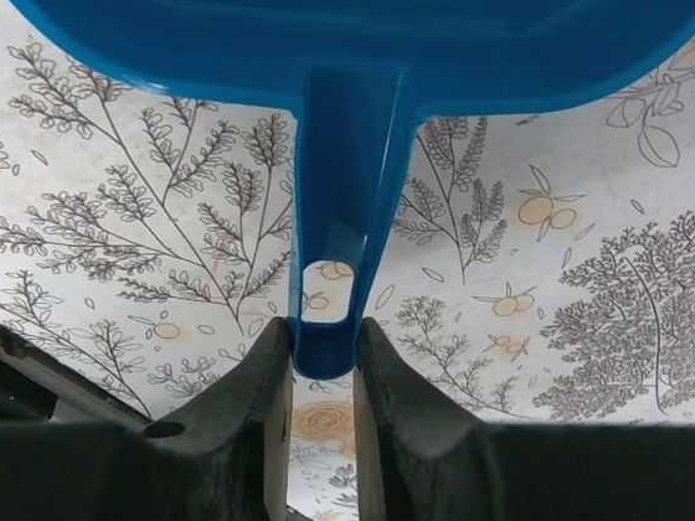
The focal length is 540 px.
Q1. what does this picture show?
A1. A gripper at the handle of a blue dustpan-like object, above a light surface with a botanical print.

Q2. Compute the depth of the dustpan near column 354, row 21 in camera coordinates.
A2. From where the picture was taken, the dustpan near column 354, row 21 is about 9.8 centimetres away.

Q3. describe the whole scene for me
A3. A dark two-fingered gripper is at the end of the handle of a blue dustpan-like object, which runs off the top of the view. Below it is a pale surface printed with leafy branches and small orange-tan fruits. Part of something dark with a straight edge shows at the lower left.

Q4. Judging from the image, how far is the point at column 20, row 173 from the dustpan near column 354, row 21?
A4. The estimated distance from the dustpan near column 354, row 21 to the point at column 20, row 173 is 9.5 centimetres.

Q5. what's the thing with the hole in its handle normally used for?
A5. collecting swept-up dirt

